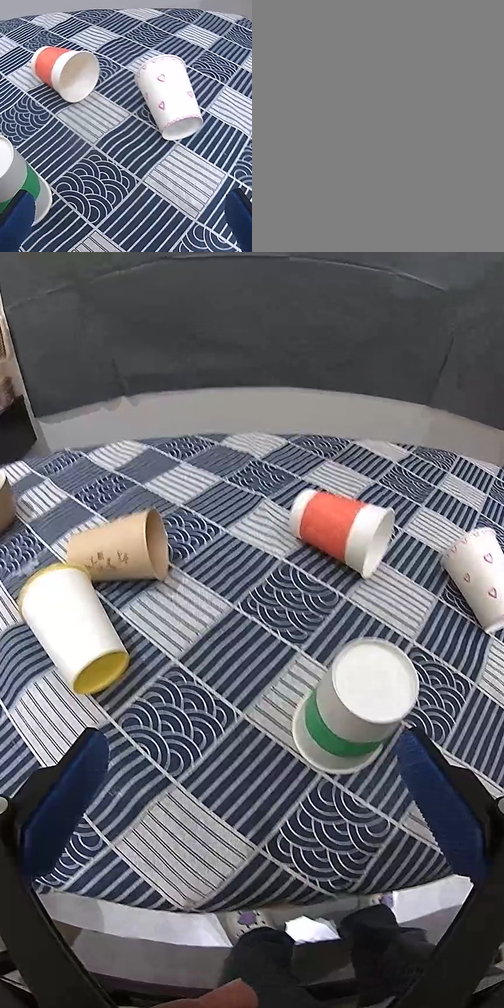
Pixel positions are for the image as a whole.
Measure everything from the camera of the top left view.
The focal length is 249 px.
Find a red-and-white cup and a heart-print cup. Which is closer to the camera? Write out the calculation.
Red-and-white cup: pixel (66, 73), depth ~ 32.0 cm
Heart-print cup: pixel (170, 100), depth ~ 28.3 cm
Compare the depths: 28.3 < 32.0
Answer: heart-print cup
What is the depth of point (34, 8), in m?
0.754
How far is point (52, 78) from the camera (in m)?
0.323
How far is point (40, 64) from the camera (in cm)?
34.1
